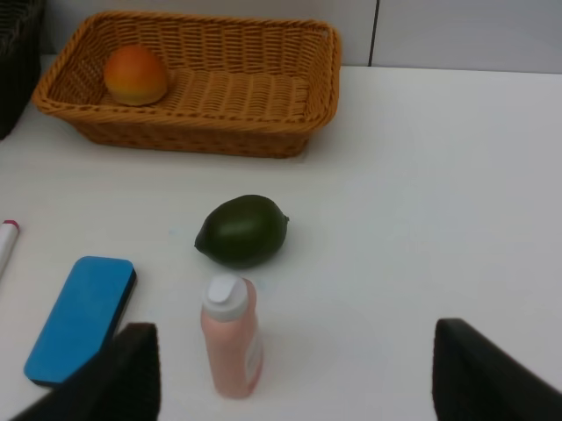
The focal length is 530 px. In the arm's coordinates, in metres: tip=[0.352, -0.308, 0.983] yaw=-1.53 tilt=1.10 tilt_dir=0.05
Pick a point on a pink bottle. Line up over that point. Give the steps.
Pink bottle: pixel (230, 336)
Spot straight below the gripper: below the picture
Gap right in the picture: about -0.037 m
Gap up in the picture: about 0.093 m
Picture right, in the arm's axes = (cos(yaw), sin(yaw)) = (cos(-1.53), sin(-1.53)) = (0.041, -0.999)
Picture up, in the arm's axes = (-sin(yaw), cos(yaw)) = (0.999, 0.041)
Move = gap right * picture right + gap up * picture up = -0.037 * (0.041, -0.999) + 0.093 * (0.999, 0.041) = (0.091, 0.041) m
Target = tip + move = (0.352, -0.308) + (0.091, 0.041) = (0.443, -0.267) m
Distance to move = sqrt(0.091^2 + 0.041^2) = 0.100 m
Lined up already (within 0.02 m)? 0.100 >= 0.02, so no
